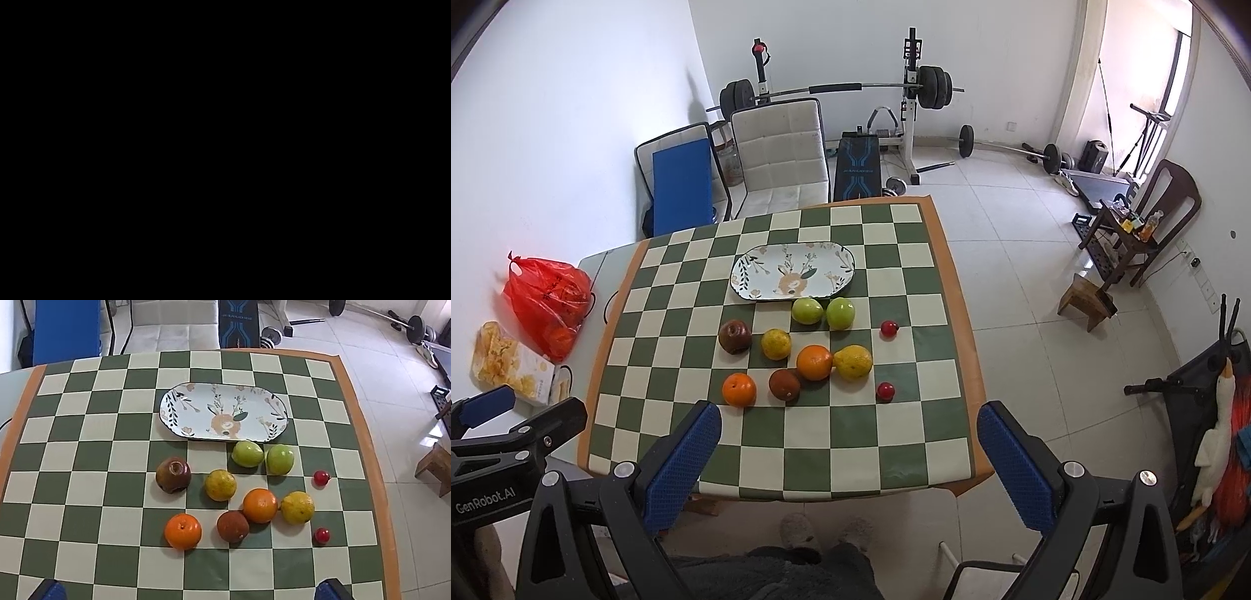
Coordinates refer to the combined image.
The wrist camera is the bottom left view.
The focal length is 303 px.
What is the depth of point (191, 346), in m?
1.19
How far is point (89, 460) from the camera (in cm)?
60.2
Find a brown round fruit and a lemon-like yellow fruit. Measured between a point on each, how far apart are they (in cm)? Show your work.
Brown round fruit: pixel (233, 525), depth ≈ 49.5 cm
Lemon-like yellow fruit: pixel (297, 507), depth ≈ 50.5 cm
Difference across the image ≈ 12.0 cm
Depth difference = 50.5 − 49.5 = 1.0 cm
Straight-line distance = √(difference across the image² + depth difference²) = √(12.0² + 1.0²) = 12.0 cm
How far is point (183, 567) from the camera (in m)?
0.51
